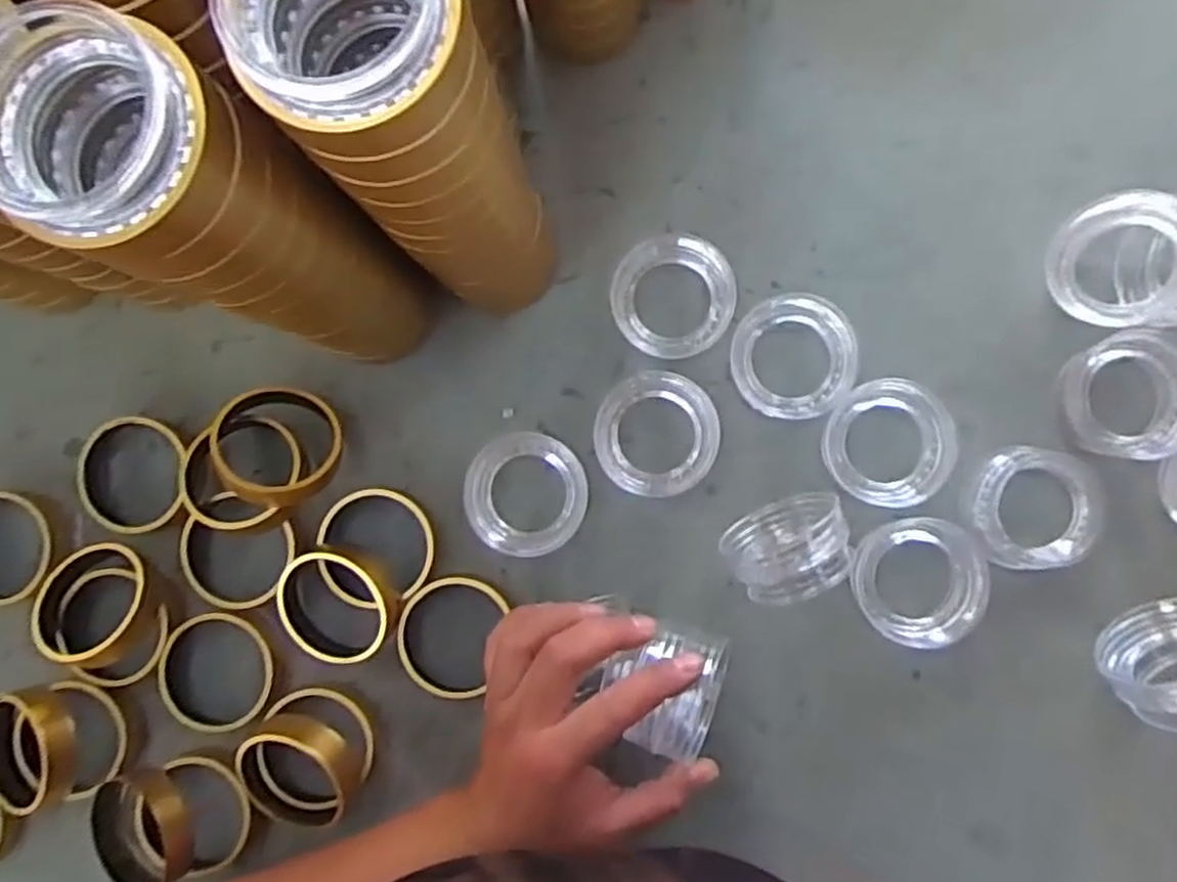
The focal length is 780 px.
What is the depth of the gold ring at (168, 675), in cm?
46.9
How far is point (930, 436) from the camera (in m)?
0.423
